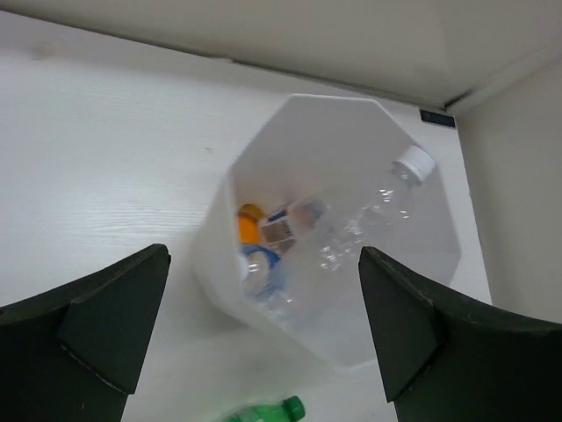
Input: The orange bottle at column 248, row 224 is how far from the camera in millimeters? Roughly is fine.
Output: 454 millimeters
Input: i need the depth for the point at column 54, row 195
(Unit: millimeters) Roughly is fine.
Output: 435 millimeters
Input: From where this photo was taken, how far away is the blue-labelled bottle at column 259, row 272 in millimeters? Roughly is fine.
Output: 359 millimeters
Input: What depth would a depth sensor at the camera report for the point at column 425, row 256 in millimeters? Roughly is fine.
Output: 322 millimeters
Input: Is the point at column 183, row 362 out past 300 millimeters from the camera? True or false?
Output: true
